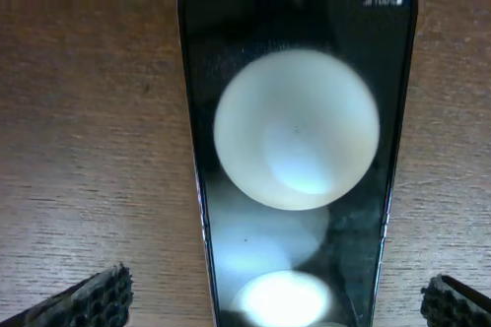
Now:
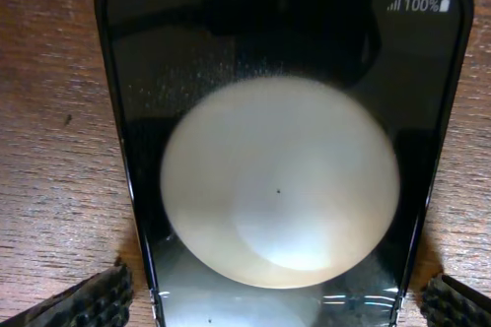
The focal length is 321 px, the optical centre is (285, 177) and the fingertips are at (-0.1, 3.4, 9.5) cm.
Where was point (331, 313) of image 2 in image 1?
[336, 231]
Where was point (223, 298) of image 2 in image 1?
[256, 221]
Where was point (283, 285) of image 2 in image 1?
[300, 207]
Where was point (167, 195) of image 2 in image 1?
[218, 140]
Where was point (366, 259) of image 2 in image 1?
[359, 184]
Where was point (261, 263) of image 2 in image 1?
[285, 189]
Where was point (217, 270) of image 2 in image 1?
[253, 197]
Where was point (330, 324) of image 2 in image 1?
[336, 240]
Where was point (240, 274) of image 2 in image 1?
[269, 200]
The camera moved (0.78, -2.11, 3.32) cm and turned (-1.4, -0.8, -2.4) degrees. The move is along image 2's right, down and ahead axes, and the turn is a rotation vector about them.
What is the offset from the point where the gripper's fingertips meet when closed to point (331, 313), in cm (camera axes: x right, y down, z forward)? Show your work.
In image 1: (336, 231)
Lens distortion: small
Without the rotation = (336, 231) rotated by (1.4, 0.8, 2.4) degrees = (338, 225)
Shift in y = 225 − 313 = -88 px
Pixels from centre = 225 − 177 = 48 px
Depth = (focal length × move down − pixels from centre × move ahead) / shift = (321 × (-2.11) − 48 × 3.32) / (-88) = (-677.31 − 159.36) / (-88) = -836.67 / (-88) = 9.5 cm
Right of the camera = (x − centre x) × depth / focal length = (331 − 285) × 9.5 / 321 = 1.4 cm
Down from the camera = (y − centre y) × depth / focal length = (313 − 177) × 9.5 / 321 = 4.0 cm
Offset = (right, down, depth) − fingertips = (1.4, 4.0, 9.5) − (-0.1, 3.4, 9.5) = (1.5, 0.6, 0.0) cm
Between the fingers? yes
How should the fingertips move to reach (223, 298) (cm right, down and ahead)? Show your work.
In image 1: (256, 221)
Lens distortion: small
Without the rotation = (256, 221) rotated by (1.4, 0.8, 2.4) degrees = (259, 212)
Shift in y = 212 − 298 = -86 px
Pixels from centre = 212 − 177 = 35 px
Depth = (focal length × move down − pixels from centre × move ahead) / shift = (321 × (-2.11) − 35 × 3.32) / (-86) = (-677.31 − 116.2) / (-86) = -793.51 / (-86) = 9.2 cm
Right of the camera = (x − centre x) × depth / focal length = (223 − 285) × 9.2 / 321 = -1.8 cm
Down from the camera = (y − centre y) × depth / focal length = (298 − 177) × 9.2 / 321 = 3.5 cm
Offset = (right, down, depth) − fingertips = (-1.8, 3.5, 9.2) − (-0.1, 3.4, 9.5) = (-1.7, 0.1, -0.3) cm
Between the fingers? yes
